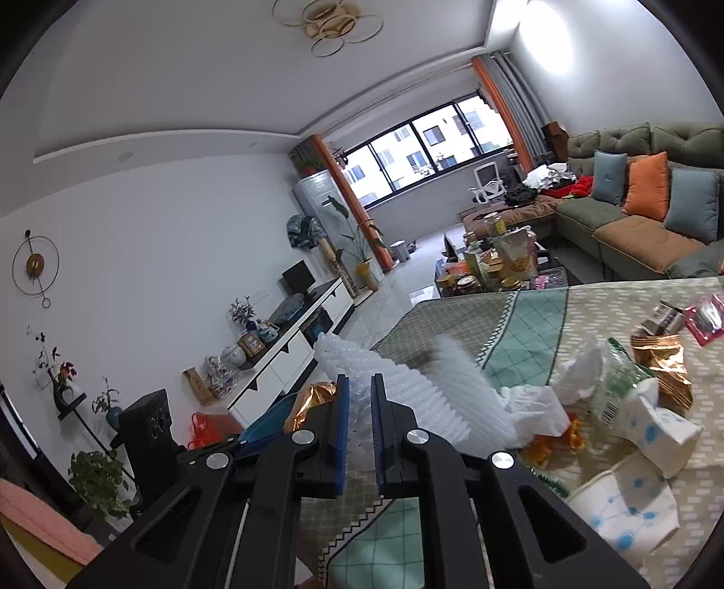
the depth at the spot at pixel x=295, y=273? (in metres) Reply in plain English.
Answer: The spot at pixel x=295, y=273 sits about 2.83 m away.
If you measured from the camera, would the spot at pixel x=406, y=147 or the spot at pixel x=540, y=412 be closer? Reply in plain English.
Answer: Going with the spot at pixel x=540, y=412.
Depth-wise, the spot at pixel x=420, y=186 or the spot at pixel x=415, y=277: which comes first? Reply in plain English.
Answer: That's the spot at pixel x=415, y=277.
Give the depth of the spot at pixel x=547, y=210 relative to the camera. (in metres) Reply in plain English.
Answer: Approximately 1.70 m.
The spot at pixel x=478, y=100: less than 1 m from camera? (yes/no)
Answer: no
Measure the straight-line distance from the spot at pixel x=478, y=100 to the spot at pixel x=415, y=277. (in metres) Reply in plain English.
Answer: Roughly 3.41 m.
